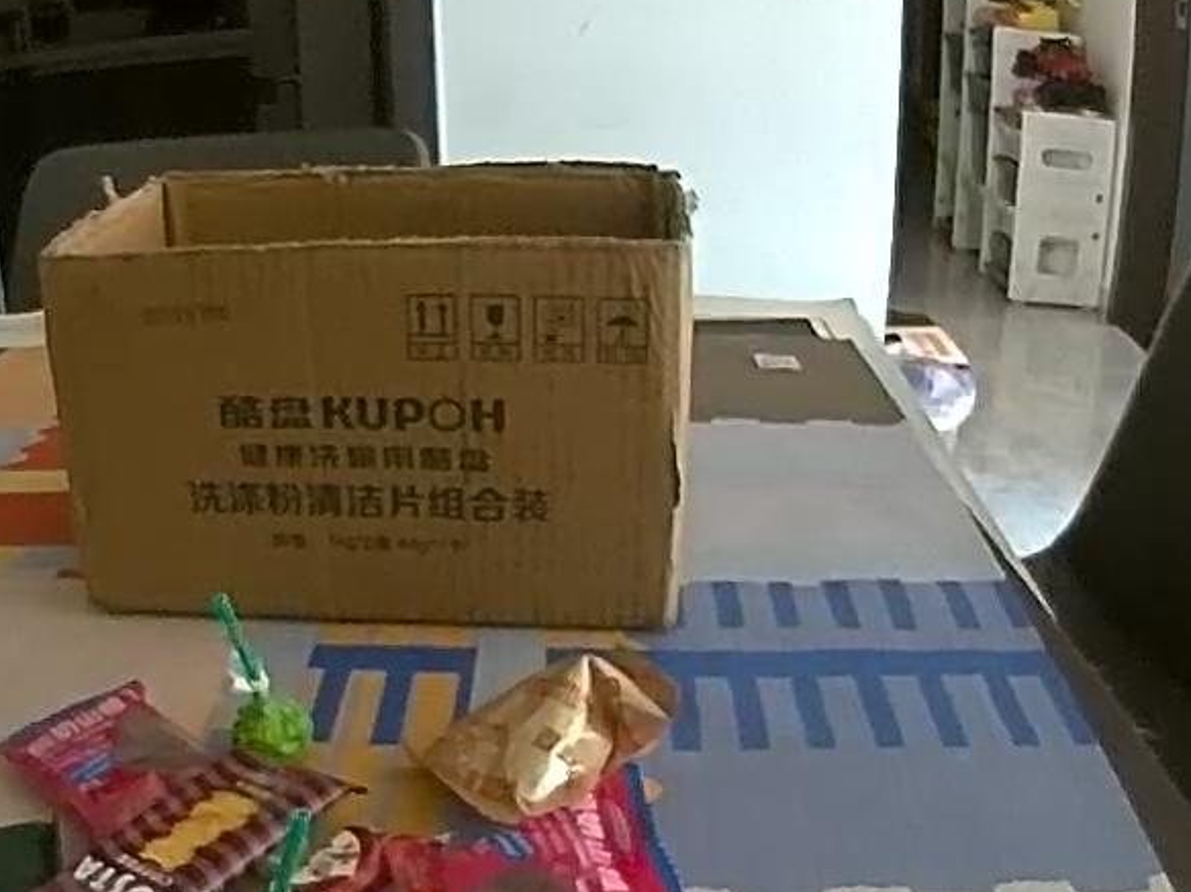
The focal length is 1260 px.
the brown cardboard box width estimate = 230 millimeters
